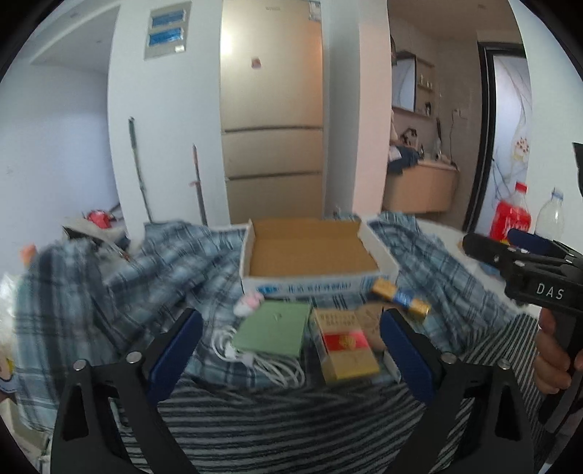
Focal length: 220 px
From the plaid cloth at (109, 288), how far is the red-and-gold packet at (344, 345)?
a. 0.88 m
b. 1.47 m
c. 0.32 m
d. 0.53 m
c.

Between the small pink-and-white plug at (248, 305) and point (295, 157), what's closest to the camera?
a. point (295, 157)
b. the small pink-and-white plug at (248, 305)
b.

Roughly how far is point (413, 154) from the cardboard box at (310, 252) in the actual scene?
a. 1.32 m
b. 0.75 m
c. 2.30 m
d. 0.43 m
a.

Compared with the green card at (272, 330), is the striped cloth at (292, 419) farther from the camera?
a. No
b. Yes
a.

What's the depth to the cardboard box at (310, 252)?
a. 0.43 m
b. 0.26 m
a.

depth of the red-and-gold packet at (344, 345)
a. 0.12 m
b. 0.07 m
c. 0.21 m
c.

